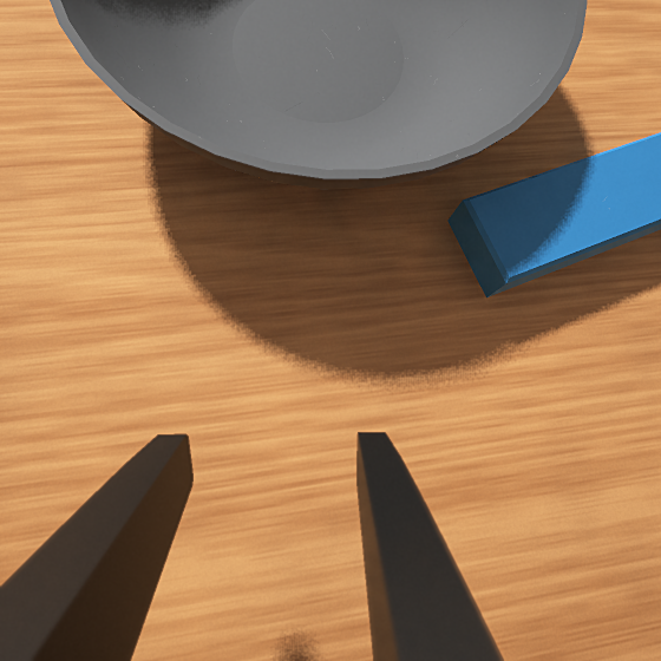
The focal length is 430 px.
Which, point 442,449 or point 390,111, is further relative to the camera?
point 390,111

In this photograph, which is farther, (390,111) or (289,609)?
(390,111)

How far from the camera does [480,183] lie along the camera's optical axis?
0.603 feet

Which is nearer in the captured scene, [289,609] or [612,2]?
[289,609]

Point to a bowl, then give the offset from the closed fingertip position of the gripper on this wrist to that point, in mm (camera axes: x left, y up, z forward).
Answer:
(329, 78), offset (-13, 136, 85)

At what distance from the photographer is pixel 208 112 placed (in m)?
0.167

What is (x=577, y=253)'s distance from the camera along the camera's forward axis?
159 millimetres

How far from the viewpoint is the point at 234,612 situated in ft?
0.447

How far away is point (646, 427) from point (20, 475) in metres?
0.221

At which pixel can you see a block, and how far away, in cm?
(561, 215), 16.2 cm

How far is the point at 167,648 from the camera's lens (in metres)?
0.132

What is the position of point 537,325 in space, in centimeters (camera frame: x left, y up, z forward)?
(-8.1, 0.2, 17.0)

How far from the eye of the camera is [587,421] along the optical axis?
163mm

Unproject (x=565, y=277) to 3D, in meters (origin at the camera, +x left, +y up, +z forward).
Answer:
(-0.096, 0.021, 0.177)

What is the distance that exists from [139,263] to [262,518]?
0.101m

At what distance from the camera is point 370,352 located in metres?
0.161

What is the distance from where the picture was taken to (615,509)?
0.511ft

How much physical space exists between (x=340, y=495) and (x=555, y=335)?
10.3 cm

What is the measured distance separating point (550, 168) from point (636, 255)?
52 mm
